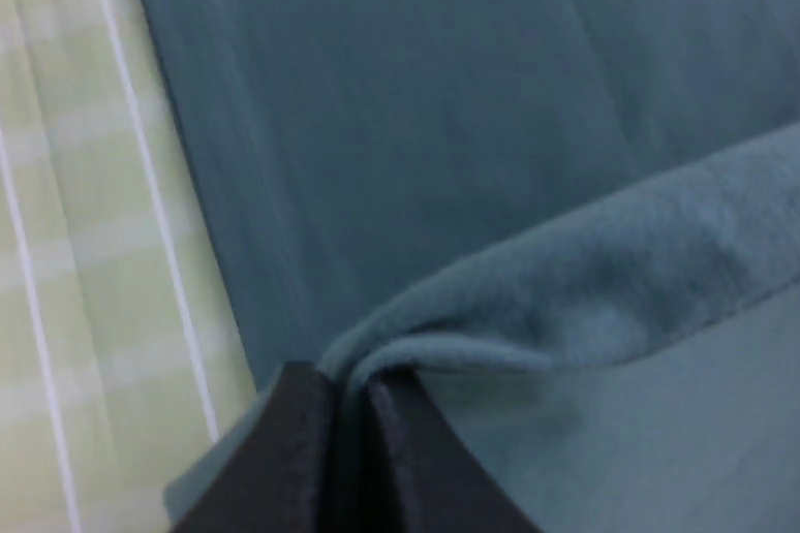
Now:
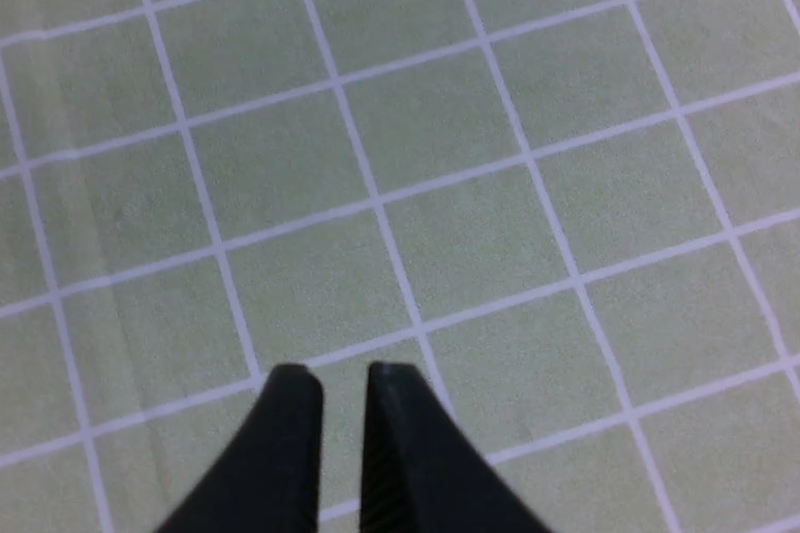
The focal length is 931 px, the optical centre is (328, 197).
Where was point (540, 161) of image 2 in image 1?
out of view
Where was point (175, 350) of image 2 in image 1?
out of view
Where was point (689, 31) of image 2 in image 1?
out of view
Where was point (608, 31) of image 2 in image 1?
out of view
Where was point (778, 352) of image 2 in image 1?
out of view
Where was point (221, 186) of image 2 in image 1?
out of view
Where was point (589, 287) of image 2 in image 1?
out of view
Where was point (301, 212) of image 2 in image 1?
out of view
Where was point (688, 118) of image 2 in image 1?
out of view
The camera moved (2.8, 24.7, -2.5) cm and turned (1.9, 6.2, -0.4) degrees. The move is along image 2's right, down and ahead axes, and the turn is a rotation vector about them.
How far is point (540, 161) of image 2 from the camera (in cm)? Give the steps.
In image 1: out of view, so can't triangulate
Depth by eye ≈ 28.2 cm
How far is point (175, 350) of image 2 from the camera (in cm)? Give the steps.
In image 1: out of view, so can't triangulate
Depth by eye ≈ 26.3 cm
